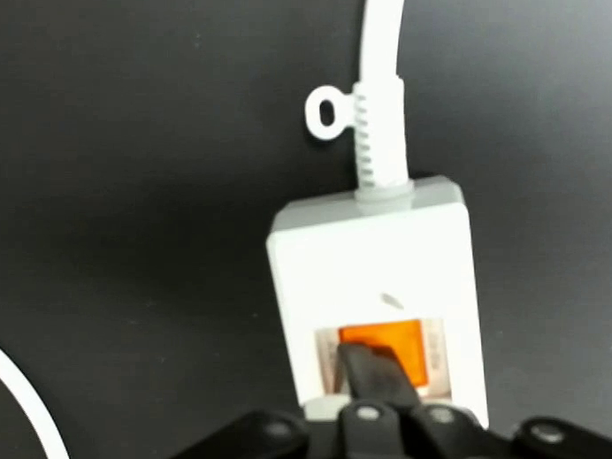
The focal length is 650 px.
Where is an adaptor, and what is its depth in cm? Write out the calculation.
Location: (368, 257)
Endpoints: (281, 318), (476, 299)
Size in the image = sqrt((476 - 281)**2 + (318 - 299)**2) = 196 px
Real size ~ 5.1 cm
Distance = focal length * real size / size in the image = 650 * 5.1 / 196 = 16.9 cm
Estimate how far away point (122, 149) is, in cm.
20.2
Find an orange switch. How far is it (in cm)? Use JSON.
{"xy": [395, 337], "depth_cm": 17.4}
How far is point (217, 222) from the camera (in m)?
0.205
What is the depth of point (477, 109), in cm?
18.0
